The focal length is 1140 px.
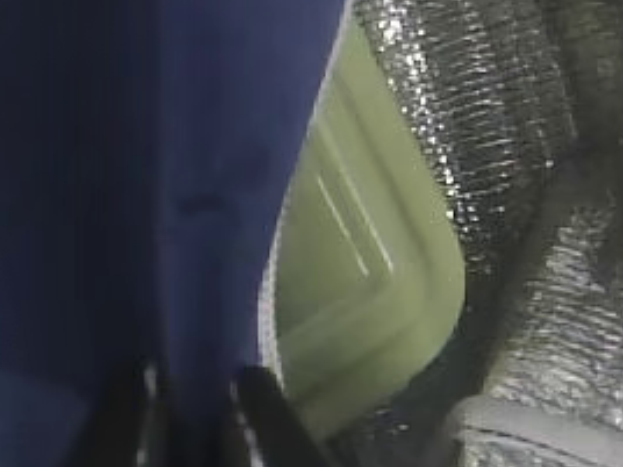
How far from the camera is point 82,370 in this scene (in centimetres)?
12.8

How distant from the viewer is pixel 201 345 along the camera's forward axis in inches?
4.50

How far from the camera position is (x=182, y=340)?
0.375 ft

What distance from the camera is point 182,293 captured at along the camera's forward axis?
11.5 centimetres

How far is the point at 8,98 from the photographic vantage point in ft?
0.402
